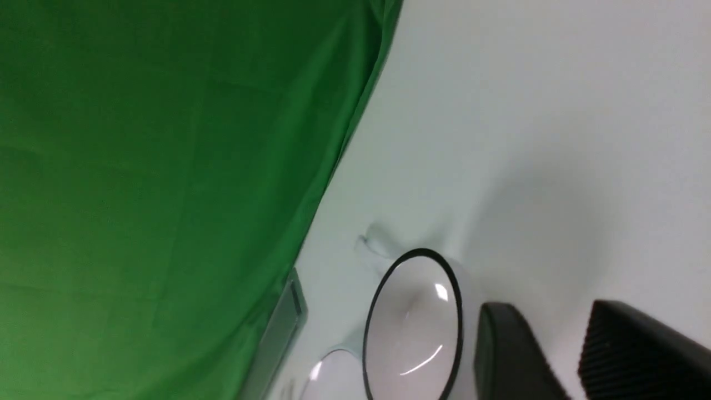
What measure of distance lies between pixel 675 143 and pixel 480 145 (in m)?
0.15

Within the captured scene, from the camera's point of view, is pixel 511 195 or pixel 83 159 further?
pixel 83 159

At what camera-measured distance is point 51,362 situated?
673 millimetres

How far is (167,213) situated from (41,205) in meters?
0.14

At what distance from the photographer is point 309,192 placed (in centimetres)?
65.9

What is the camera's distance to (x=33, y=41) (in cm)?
52.2

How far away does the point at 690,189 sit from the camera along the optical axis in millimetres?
237

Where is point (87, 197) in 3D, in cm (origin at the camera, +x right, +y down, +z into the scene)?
(-31.5, -0.9, 59.5)

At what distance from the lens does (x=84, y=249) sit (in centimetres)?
62.0

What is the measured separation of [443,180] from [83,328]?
52.9 centimetres

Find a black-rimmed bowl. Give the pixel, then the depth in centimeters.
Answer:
(414,327), 34.5 centimeters

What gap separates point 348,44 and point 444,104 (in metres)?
0.19

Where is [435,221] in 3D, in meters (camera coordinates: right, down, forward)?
(0.066, 0.013, 0.413)

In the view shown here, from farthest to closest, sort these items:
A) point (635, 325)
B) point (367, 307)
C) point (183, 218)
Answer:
point (183, 218) → point (367, 307) → point (635, 325)

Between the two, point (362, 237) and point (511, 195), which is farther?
point (362, 237)

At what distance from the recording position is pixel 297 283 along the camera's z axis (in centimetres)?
64.2

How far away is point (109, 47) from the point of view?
544 mm

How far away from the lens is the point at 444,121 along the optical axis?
1.447 feet
